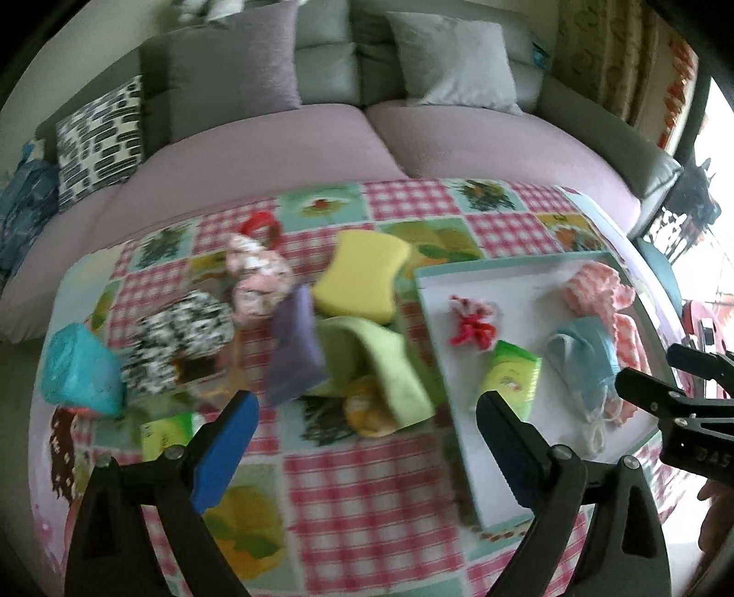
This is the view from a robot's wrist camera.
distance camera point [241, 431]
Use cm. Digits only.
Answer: 9.3
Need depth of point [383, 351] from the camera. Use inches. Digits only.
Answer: 7.5
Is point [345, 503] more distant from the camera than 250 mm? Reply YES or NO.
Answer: NO
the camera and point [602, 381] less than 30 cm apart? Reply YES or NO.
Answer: YES
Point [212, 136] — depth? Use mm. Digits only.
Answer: 552
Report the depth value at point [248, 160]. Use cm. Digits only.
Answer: 45.7
